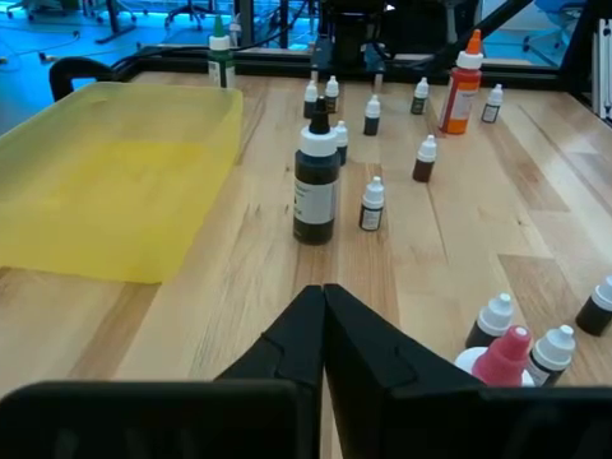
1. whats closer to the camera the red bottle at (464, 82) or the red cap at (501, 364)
the red cap
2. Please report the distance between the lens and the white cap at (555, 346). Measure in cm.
~22.1 centimetres
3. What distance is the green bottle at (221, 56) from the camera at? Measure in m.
~0.545 metres
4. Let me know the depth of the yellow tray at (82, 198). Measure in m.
~0.399 metres
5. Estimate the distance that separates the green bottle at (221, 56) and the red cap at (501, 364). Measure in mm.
~499 millimetres
